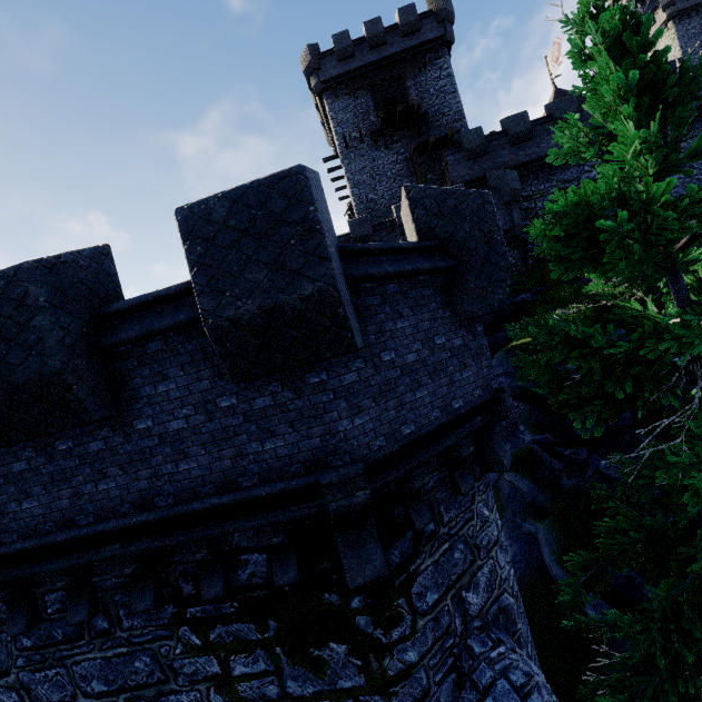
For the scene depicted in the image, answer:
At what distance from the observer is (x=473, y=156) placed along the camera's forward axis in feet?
79.5

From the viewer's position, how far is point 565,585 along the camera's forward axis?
439cm

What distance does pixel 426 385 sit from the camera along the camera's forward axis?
16.0 feet

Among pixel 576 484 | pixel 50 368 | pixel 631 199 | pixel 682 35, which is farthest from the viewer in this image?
pixel 682 35

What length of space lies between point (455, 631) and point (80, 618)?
5148 millimetres

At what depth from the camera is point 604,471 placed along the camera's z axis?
12.0 metres

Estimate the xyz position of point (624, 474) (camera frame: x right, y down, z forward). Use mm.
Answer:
(5582, 2513, 7277)

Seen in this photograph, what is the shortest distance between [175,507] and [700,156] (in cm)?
788

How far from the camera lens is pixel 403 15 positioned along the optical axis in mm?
25997

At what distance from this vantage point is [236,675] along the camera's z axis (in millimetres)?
4730

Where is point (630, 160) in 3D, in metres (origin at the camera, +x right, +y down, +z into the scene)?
(3.52, -2.40, 4.49)

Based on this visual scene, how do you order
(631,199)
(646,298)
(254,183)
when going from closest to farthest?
(254,183)
(631,199)
(646,298)

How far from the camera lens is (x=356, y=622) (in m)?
4.50

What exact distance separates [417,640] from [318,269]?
194 inches

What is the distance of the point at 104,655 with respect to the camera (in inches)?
196

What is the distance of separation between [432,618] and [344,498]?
267 cm

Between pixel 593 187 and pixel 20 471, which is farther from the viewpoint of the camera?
pixel 20 471

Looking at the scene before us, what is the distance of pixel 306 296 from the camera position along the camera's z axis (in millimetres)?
3293

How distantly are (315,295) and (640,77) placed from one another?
213 inches

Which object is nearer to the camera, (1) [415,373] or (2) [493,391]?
(1) [415,373]

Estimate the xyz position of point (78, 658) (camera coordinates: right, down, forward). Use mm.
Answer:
(-3844, 4326, 5023)

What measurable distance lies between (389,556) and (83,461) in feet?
13.3

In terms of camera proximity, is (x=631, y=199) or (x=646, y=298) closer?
(x=631, y=199)
